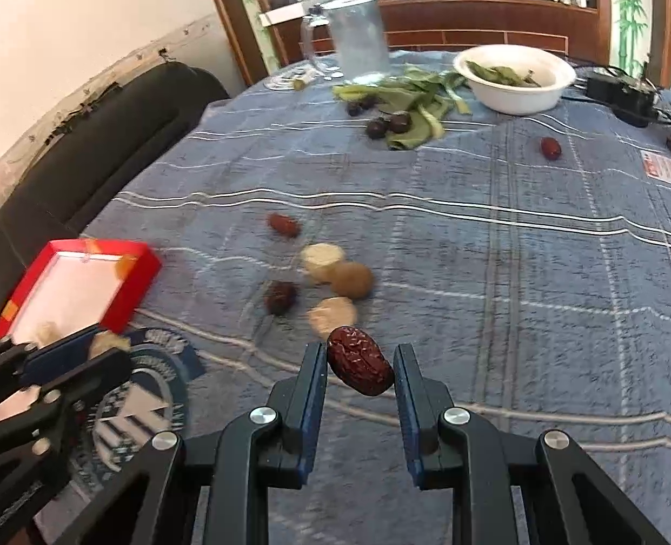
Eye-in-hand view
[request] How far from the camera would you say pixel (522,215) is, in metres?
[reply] Around 0.219 metres
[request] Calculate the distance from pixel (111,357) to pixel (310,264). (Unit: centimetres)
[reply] Around 13.8 centimetres
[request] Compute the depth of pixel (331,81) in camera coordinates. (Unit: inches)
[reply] Around 19.7 inches
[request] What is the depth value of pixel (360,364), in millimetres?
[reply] Around 109 millimetres
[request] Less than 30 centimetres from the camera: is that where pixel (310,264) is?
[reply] Yes
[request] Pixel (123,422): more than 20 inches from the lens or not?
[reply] No
